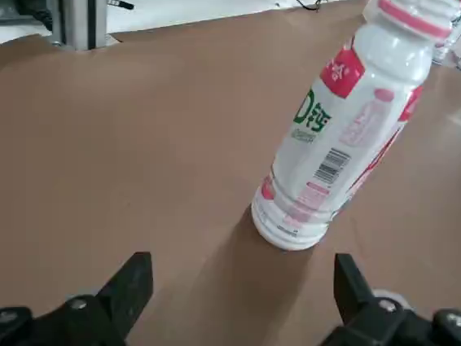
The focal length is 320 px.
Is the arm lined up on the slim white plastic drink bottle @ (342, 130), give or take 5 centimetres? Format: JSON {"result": false}
